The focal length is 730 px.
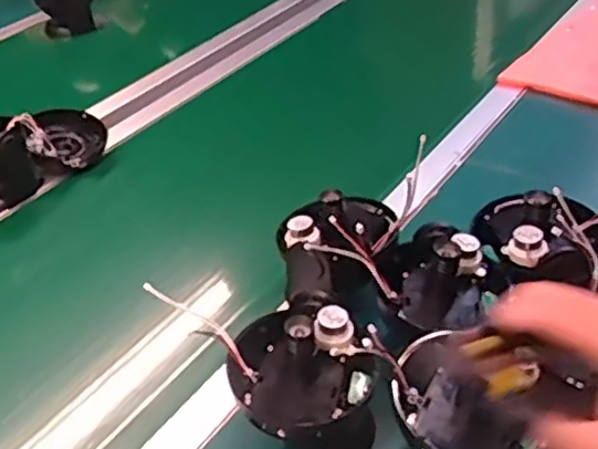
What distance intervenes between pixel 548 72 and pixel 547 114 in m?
0.069

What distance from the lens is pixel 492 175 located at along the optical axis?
35.29 inches

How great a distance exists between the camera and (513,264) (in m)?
0.641

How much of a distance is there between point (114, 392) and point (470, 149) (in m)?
0.513

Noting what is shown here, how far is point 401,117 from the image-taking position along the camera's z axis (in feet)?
5.102

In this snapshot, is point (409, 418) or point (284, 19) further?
point (284, 19)

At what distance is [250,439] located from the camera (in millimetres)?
601

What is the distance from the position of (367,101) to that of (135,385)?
1.014 meters

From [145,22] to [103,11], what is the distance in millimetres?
97

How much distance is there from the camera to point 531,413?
0.365 m

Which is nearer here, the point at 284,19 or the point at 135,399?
the point at 135,399

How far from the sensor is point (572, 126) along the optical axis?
0.935 metres

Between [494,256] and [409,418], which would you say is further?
[494,256]

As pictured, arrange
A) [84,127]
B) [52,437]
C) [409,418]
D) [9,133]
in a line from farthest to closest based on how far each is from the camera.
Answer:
[84,127] > [9,133] > [52,437] > [409,418]

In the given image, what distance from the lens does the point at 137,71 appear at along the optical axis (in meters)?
1.705

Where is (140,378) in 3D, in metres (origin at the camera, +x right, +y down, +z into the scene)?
(-0.140, 0.136, 0.653)

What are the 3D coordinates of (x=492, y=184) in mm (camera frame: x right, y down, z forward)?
(233, -49, 897)

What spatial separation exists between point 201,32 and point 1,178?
0.997 metres

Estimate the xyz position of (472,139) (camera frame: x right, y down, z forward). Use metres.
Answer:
(0.216, -0.106, 0.925)

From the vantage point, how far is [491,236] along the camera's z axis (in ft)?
2.252

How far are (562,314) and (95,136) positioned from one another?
0.779 meters

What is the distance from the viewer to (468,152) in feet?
2.966

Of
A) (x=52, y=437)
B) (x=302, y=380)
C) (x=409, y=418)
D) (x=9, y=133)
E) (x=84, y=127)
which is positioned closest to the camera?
(x=409, y=418)
